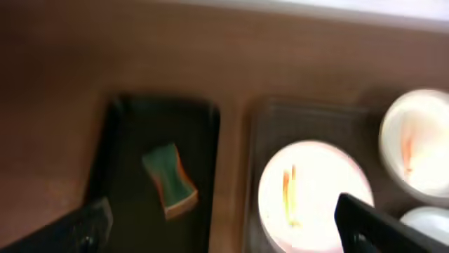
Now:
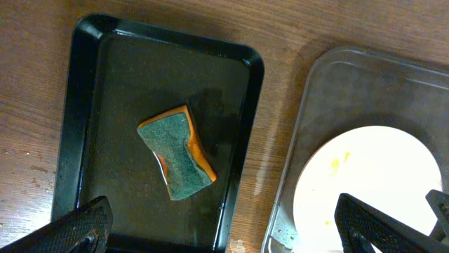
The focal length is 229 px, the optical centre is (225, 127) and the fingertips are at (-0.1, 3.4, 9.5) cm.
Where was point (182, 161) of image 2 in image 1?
[173, 179]
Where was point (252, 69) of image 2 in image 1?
[213, 116]
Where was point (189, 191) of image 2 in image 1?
[178, 200]
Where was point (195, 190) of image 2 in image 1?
[182, 198]
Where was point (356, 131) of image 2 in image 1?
[292, 146]
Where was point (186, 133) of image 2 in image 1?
[174, 159]
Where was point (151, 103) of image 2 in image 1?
[151, 144]
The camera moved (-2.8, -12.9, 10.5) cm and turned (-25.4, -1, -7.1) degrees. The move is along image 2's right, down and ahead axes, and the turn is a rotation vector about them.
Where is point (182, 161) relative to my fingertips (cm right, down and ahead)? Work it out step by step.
In image 1: (173, 179)
Lens distortion: small
Without the rotation = (173, 179) rotated by (25.4, 1, 7.1) degrees = (177, 69)
Parallax in y = 69 − 161 = -92 px
Pixels from centre = 69 − 127 = -58 px
Depth = (focal length × move down − pixels from centre × move ahead) / parallax = (229 × (-12.9) − (-58) × 10.5) / (-92) = (-2954.1 − (-609)) / (-92) = -2345.1 / (-92) = 25.5 cm
Right of the camera = (x − centre x) × depth / focal length = (182 − 225) × 25.5 / 229 = -4.8 cm
Down from the camera = (y − centre y) × depth / focal length = (161 − 127) × 25.5 / 229 = 3.8 cm
From the fingertips = (right, down, depth) − fingertips = (-4.8, 3.8, 25.5) − (-0.1, 3.4, 9.5) = (-4.7, 0.4, 16.0) cm
Between the fingers? no
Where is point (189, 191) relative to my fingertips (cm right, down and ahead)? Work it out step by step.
In image 1: (178, 200)
Lens distortion: small
Without the rotation = (178, 200) rotated by (25.4, 1, 7.1) degrees = (182, 90)
Parallax in y = 90 − 191 = -101 px
Pixels from centre = 90 − 127 = -37 px
Depth = (focal length × move down − pixels from centre × move ahead) / parallax = (229 × (-12.9) − (-37) × 10.5) / (-101) = (-2954.1 − (-388.5)) / (-101) = -2565.6 / (-101) = 25.4 cm
Right of the camera ≈ -4.1 cm
Down from the camera ≈ 7.2 cm
From the fingertips = (right, down, depth) − fingertips = (-4.1, 7.2, 25.4) − (-0.1, 3.4, 9.5) = (-4.0, 3.8, 15.9) cm
Between the fingers? no
